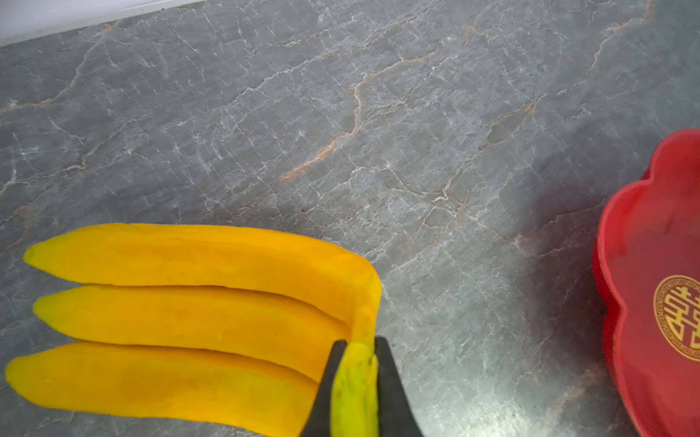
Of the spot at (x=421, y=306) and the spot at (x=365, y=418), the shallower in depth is the spot at (x=365, y=418).
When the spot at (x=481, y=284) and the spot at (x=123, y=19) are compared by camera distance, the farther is the spot at (x=123, y=19).
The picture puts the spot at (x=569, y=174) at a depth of 220 millimetres.
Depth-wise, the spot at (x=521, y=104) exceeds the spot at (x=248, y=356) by 93 millimetres.
